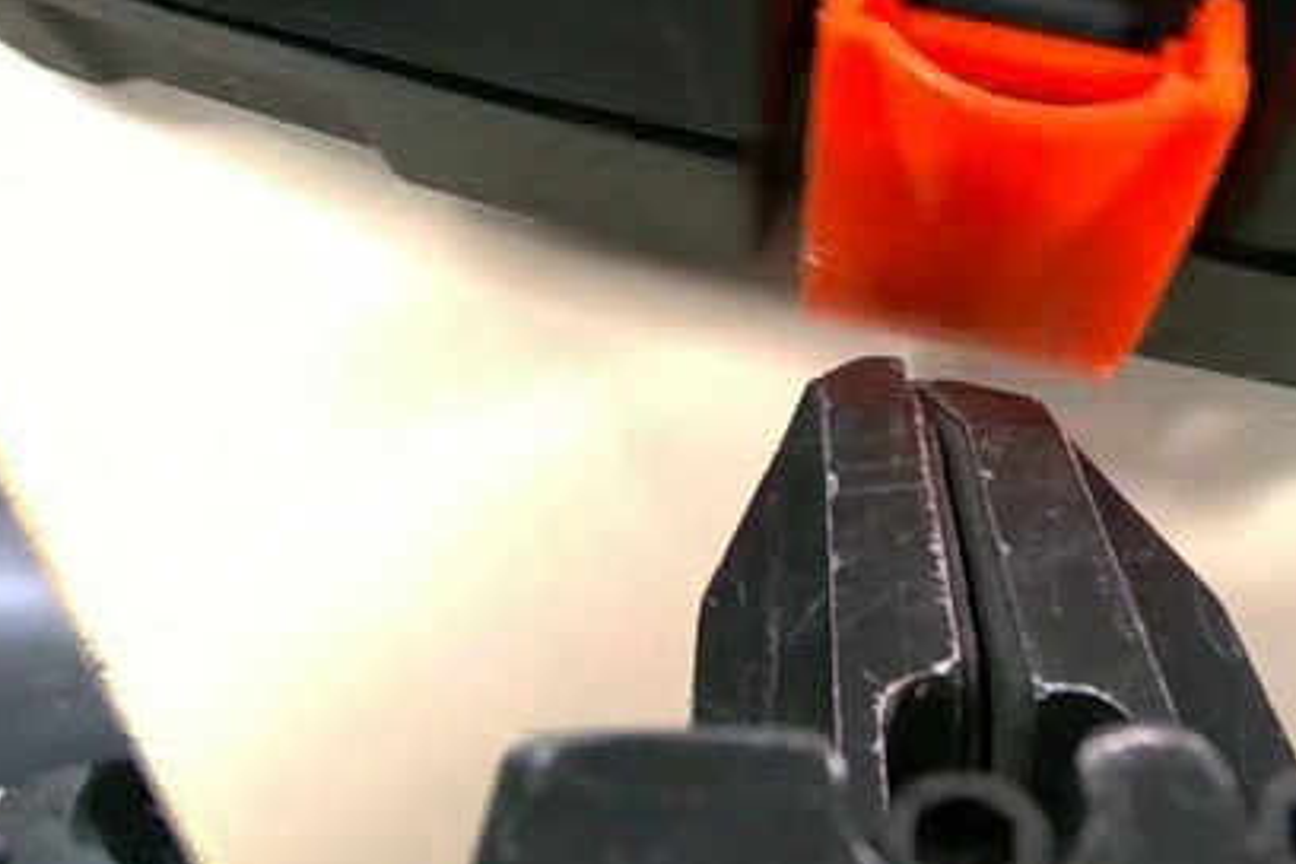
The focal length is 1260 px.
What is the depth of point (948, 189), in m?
0.084
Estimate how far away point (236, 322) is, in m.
0.129
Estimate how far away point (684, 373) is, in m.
0.128
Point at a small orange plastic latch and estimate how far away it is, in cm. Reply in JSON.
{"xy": [1014, 192], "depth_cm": 8.2}
